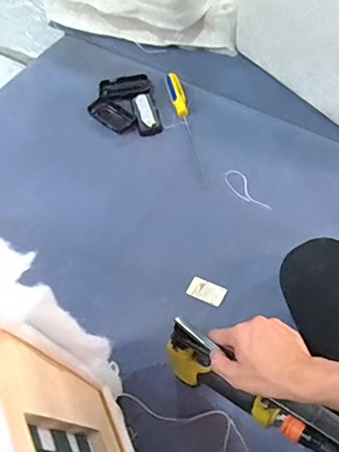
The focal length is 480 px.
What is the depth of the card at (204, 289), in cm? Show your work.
Edges: (189, 284), (223, 299)
Physical span across the line of sight ≈ 6.2 cm
Span in pixels = √((223 - 189)² + (299 - 284)²) = 37 px
Depth = focal length · physical span / span in pixels = 480 · 6.2 / 37 = 80.4 cm
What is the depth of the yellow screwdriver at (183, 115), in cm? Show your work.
Edges: (169, 72), (205, 183)
Physical span across the line of sight ≈ 24.0 cm
Span in pixels = √((205 - 169)² + (183 - 72)²) = 117 px
Depth = focal length · physical span / span in pixels = 480 · 24.0 / 117 = 98.5 cm
